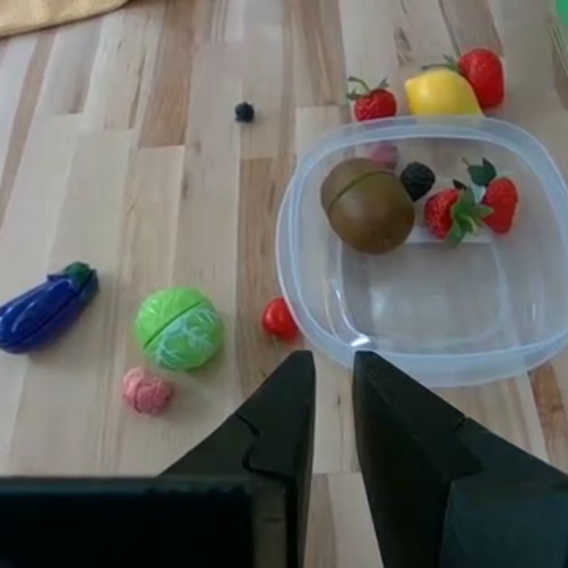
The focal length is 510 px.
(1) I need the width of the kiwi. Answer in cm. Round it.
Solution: 5
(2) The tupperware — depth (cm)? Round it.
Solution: 32
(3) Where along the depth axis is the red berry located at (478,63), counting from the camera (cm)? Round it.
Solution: 38
